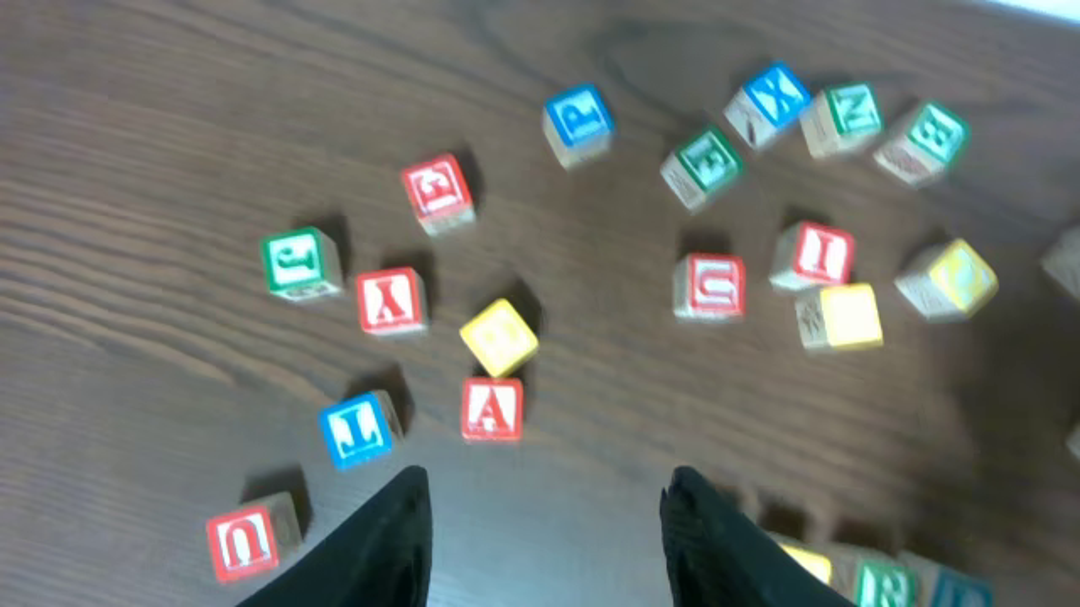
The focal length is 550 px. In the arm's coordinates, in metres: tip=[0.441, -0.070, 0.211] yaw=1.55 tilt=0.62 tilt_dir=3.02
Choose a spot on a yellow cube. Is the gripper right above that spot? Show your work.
Yellow cube: pixel (837, 309)
Going straight down, the gripper lands at: (516, 429)
Gap right in the picture ≈ 0.172 m
Gap up in the picture ≈ 0.064 m
Picture right, in the arm's axes = (cos(yaw), sin(yaw)) = (cos(1.55), sin(1.55)) = (0.021, 1.000)
Picture up, in the arm's axes = (-sin(yaw), cos(yaw)) = (-1.000, 0.021)
Move = gap right · picture right + gap up · picture up = 0.172 · (0.021, 1.000) + 0.064 · (-1.000, 0.021) = (-0.060, 0.173) m
Target = tip + move = (0.441, -0.070) + (-0.060, 0.173) = (0.381, 0.103) m
Distance to move = √((-0.060)² + 0.173²) = 0.183 m
Lined up (within 0.02 m)? 0.183 ≥ 0.02, so no
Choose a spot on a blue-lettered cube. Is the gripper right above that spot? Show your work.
Blue-lettered cube: pixel (770, 102)
Going straight down, the gripper lands at: (516, 429)
Gap right in the picture ≈ 0.139 m
Gap up in the picture ≈ 0.180 m
Picture right, in the arm's axes = (cos(yaw), sin(yaw)) = (cos(1.55), sin(1.55)) = (0.021, 1.000)
Picture up, in the arm's axes = (-sin(yaw), cos(yaw)) = (-1.000, 0.021)
Move = gap right · picture right + gap up · picture up = 0.139 · (0.021, 1.000) + 0.180 · (-1.000, 0.021) = (-0.177, 0.143) m
Target = tip + move = (0.441, -0.070) + (-0.177, 0.143) = (0.264, 0.073) m
Distance to move = √((-0.177)² + 0.143²) = 0.228 m
Lined up (within 0.02 m)? 0.228 ≥ 0.02, so no
